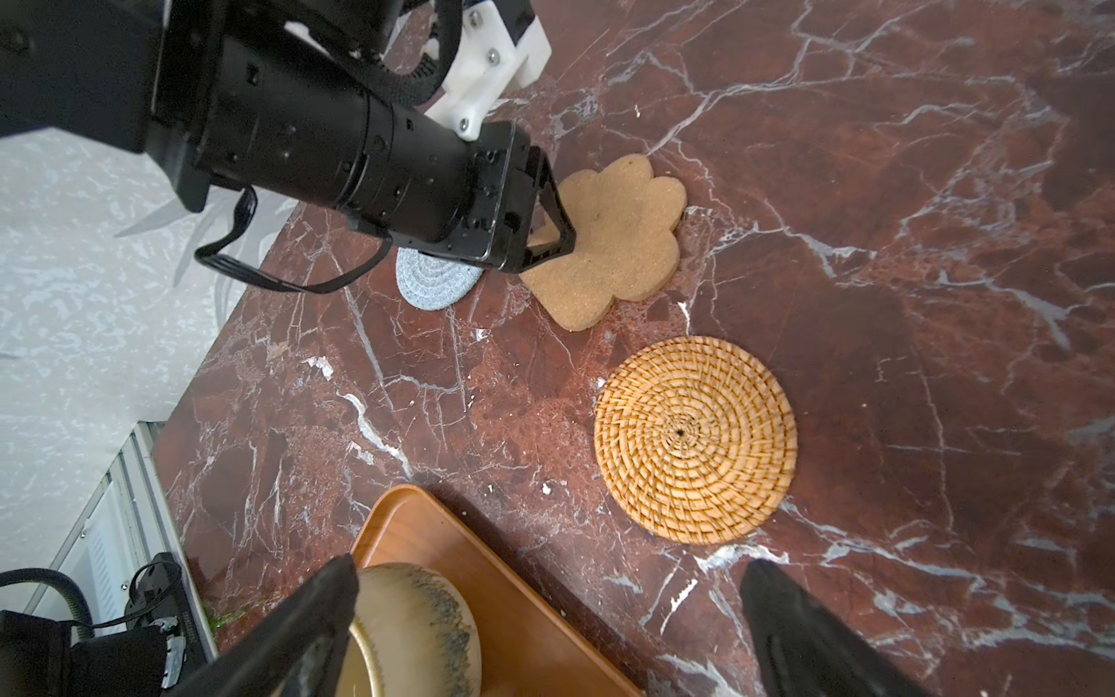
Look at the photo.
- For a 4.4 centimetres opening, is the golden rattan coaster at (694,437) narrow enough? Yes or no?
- No.
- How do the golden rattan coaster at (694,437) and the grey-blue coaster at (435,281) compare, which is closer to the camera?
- The golden rattan coaster.
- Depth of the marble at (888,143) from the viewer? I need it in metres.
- 0.219 metres.
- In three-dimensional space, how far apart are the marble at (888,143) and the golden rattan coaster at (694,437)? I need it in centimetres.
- 18.8 centimetres.
